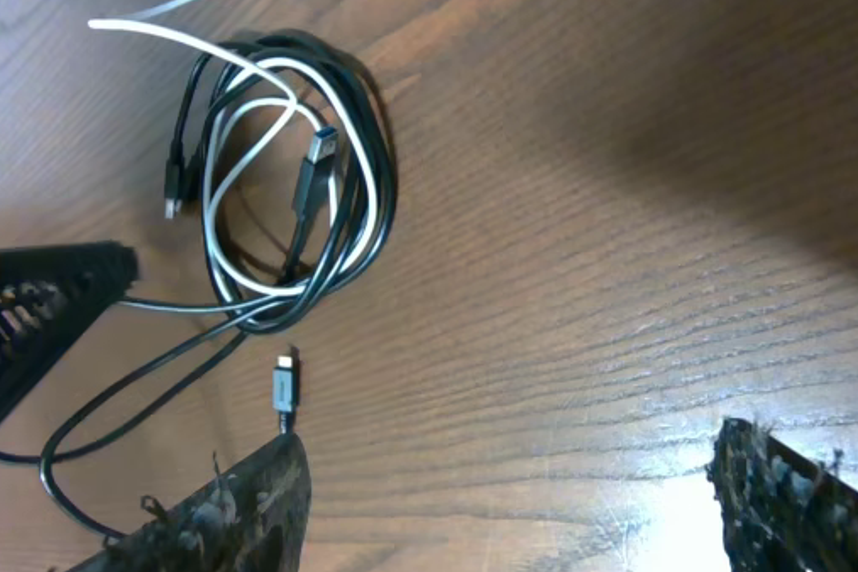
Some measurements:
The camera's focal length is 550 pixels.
Query: How much do the fingers need to go left or right to get in line with the coil near x=291, y=168?
A: 9.8 centimeters left B: 9.8 centimeters right
Result: A
Query: Is the small plug near x=286, y=388 less than 10 centimeters from where the fingers end?
A: No B: Yes
Result: A
Query: What forward distance along the approach axis separates the fingertips from the coil near x=291, y=168?
A: 8.4 centimeters B: 18.4 centimeters C: 5.7 centimeters D: 12.4 centimeters
Result: B
